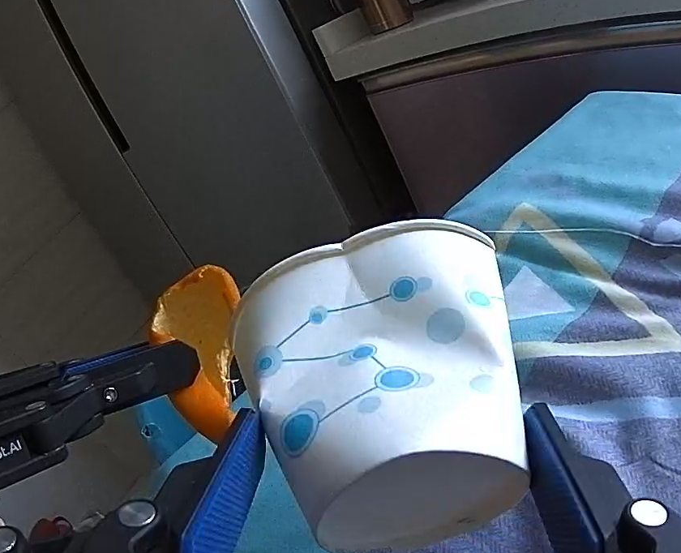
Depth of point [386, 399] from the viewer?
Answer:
The camera is 3.9 inches from point [386, 399].
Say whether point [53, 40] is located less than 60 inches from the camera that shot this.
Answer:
yes
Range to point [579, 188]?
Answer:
Looks like 10.8 inches.
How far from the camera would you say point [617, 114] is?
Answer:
13.0 inches, roughly.
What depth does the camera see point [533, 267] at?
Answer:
Around 9.6 inches.
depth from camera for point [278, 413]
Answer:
Depth: 4.5 inches.
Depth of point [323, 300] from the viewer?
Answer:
5.3 inches from the camera.
